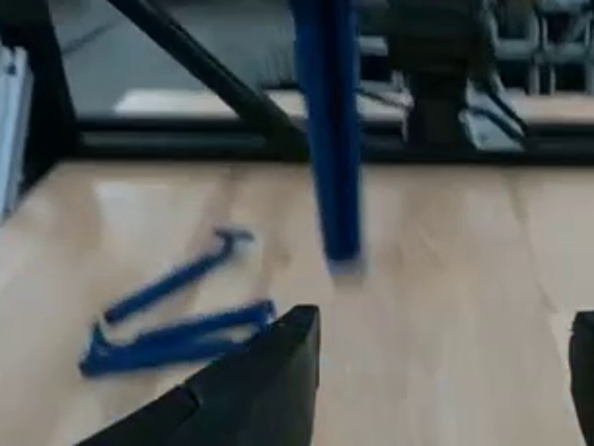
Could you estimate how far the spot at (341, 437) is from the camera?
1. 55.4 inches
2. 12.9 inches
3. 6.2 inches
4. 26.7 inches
2.

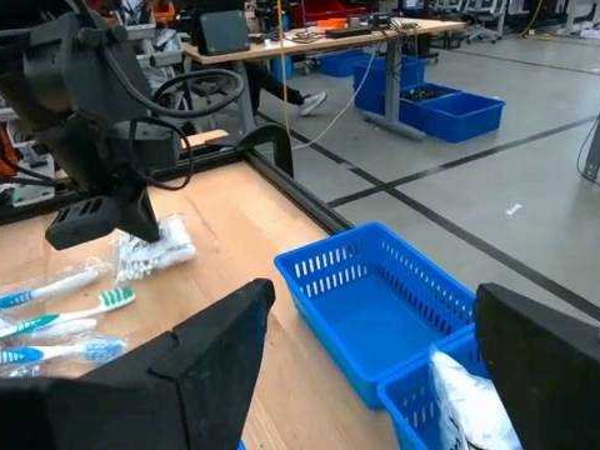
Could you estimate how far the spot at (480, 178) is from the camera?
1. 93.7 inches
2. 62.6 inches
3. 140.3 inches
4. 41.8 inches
1.

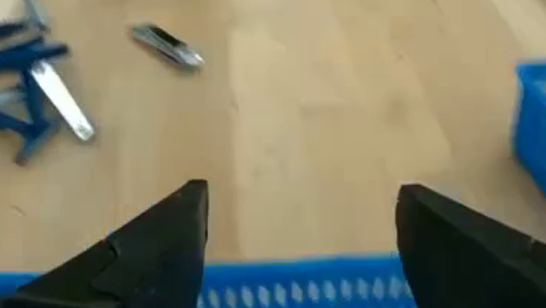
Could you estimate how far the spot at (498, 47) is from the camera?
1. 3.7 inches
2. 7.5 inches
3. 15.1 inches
3.

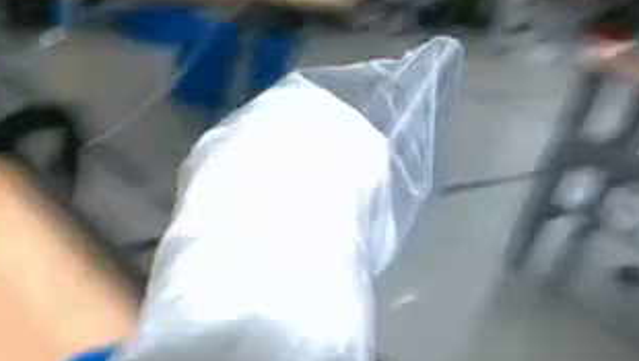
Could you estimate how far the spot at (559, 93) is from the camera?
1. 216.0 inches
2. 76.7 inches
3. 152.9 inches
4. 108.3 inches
1.

